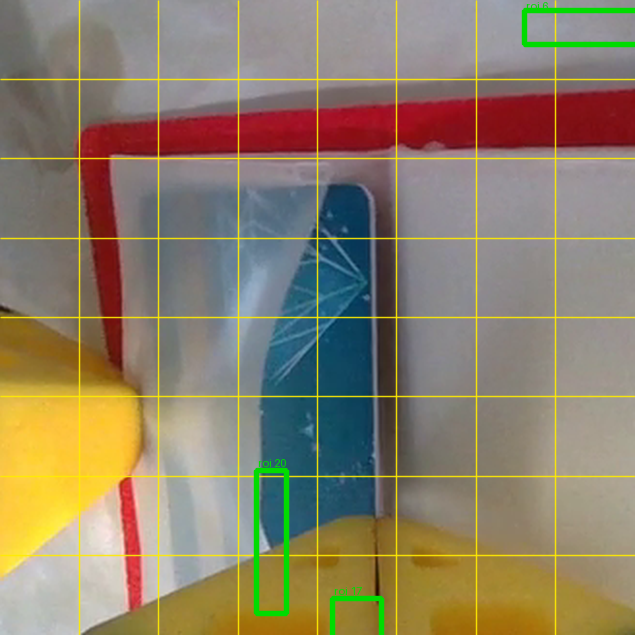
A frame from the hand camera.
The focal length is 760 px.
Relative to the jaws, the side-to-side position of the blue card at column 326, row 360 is 0.6 cm to the left.
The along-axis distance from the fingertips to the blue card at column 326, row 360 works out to 2.2 cm.
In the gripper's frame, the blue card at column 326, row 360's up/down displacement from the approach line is 1.5 cm up.
